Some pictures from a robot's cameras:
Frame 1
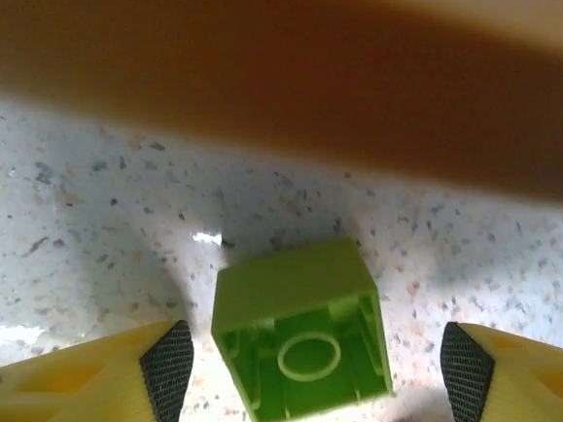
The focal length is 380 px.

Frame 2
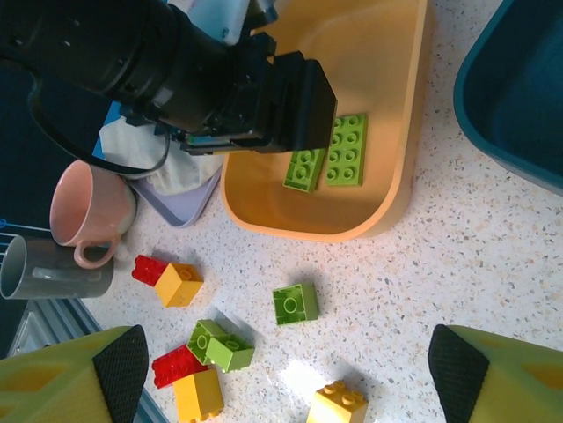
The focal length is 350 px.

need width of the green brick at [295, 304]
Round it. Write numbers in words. four centimetres
